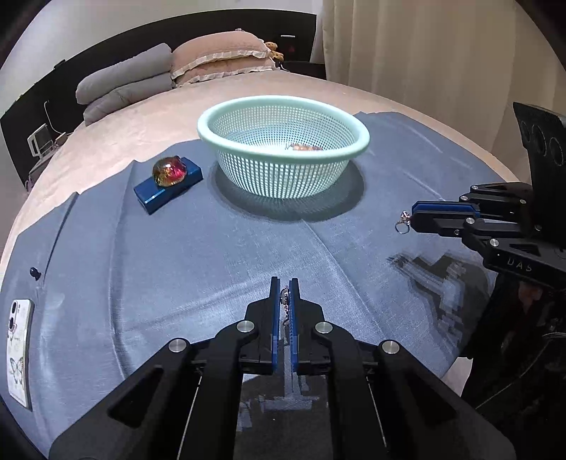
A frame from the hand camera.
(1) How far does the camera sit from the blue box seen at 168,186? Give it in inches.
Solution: 9.5in.
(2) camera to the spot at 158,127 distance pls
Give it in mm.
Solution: 449mm.
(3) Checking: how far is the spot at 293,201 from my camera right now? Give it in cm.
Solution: 24.9cm.
